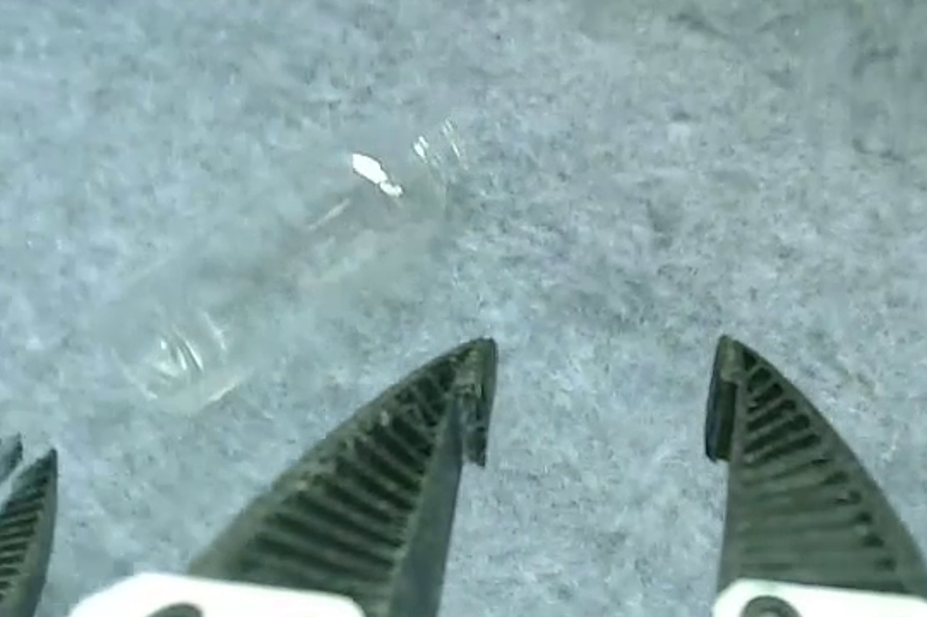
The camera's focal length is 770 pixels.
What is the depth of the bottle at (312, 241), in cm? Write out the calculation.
Real span ≈ 12.6 cm
Endpoints: (118, 366), (462, 146)
Apparent span = √((462 - 118)² + (366 - 146)²) = 408 px
Distance from the camera = focal length · real span / apparent span = 770 · 12.6 / 408 = 23.8 cm
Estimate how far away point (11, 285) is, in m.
0.247
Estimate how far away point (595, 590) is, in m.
0.213
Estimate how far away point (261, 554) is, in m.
0.080
